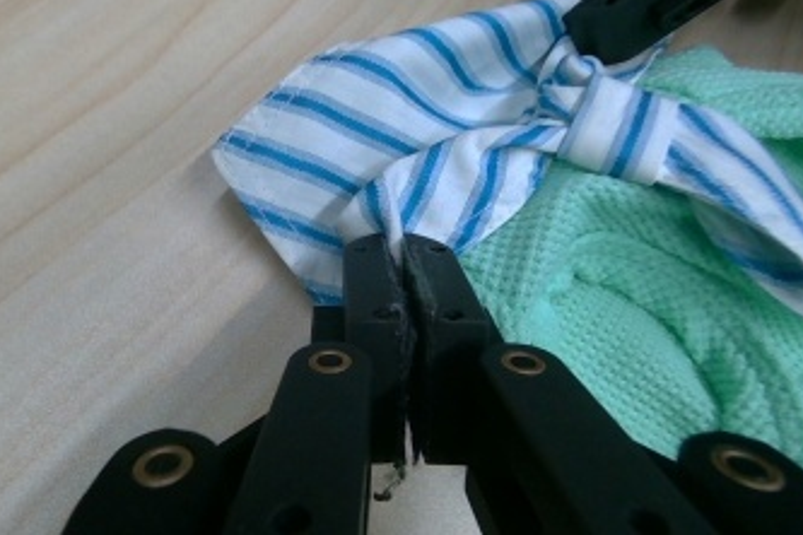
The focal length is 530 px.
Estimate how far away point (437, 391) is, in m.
0.074
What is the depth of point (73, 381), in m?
0.103
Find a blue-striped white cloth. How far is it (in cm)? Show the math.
Position in the image: (401, 140)
Edge pixels: (223, 139), (775, 164)
Span in the image = √((775 - 223)² + (164 - 139)²) = 553 px
Physical span ≈ 11.7 cm
Depth = focal length × physical span / span in the image = 530 × 11.7 / 553 = 11.2 cm
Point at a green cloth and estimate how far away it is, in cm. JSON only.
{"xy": [608, 285], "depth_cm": 12.1}
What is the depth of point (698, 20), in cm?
17.9
